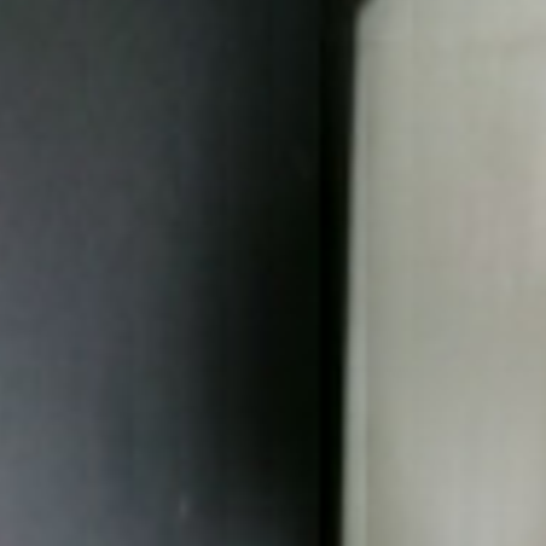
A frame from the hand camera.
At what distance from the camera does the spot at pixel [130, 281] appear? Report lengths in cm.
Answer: About 8.5 cm.
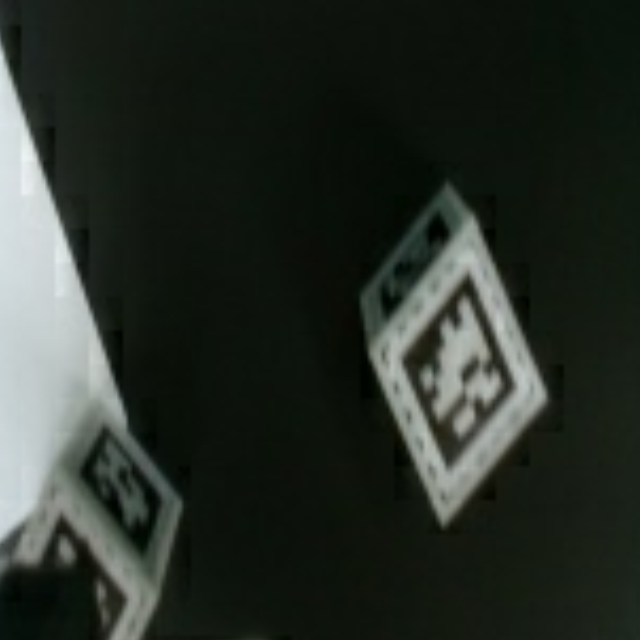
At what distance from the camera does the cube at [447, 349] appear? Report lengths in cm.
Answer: About 15.6 cm.
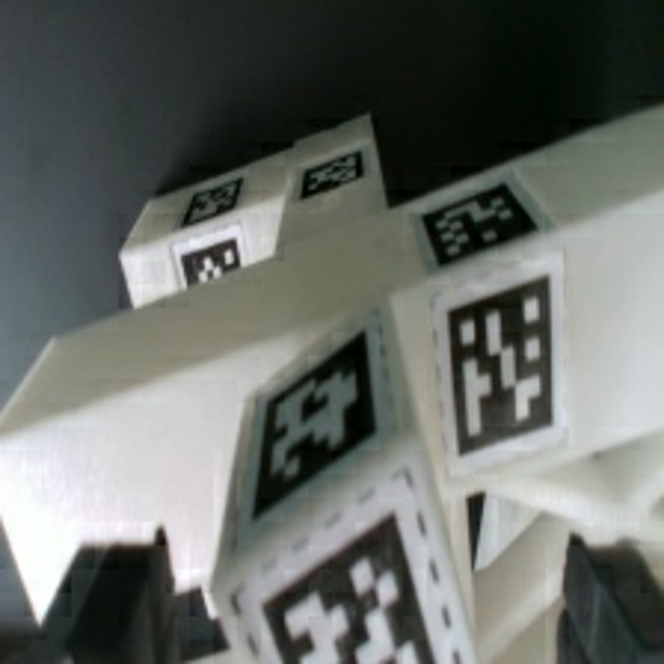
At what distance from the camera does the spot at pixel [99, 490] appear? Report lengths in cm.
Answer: About 9.7 cm.
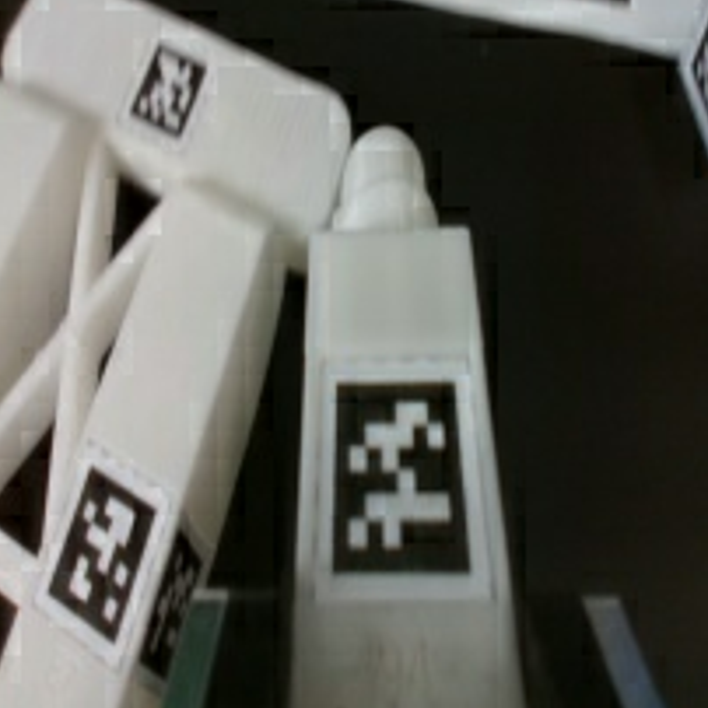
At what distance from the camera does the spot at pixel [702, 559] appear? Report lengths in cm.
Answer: About 15.8 cm.
